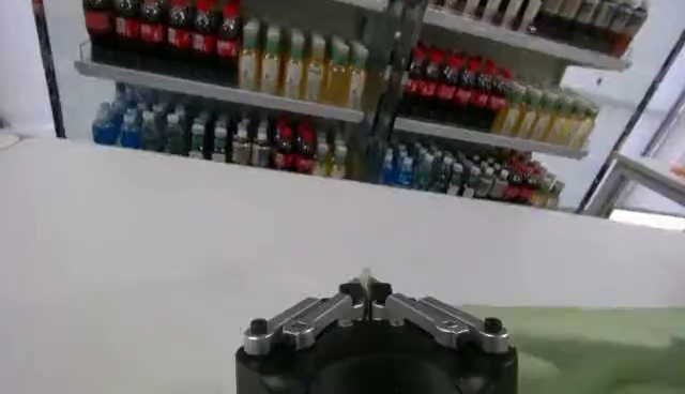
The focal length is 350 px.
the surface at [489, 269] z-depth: 44.6 centimeters
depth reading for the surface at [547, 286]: 44.2 centimeters
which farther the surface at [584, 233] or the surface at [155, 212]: The surface at [584, 233]
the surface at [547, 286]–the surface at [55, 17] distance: 174.4 centimeters
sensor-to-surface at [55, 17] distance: 128.6 centimeters
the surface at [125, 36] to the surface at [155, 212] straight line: 91.9 centimeters
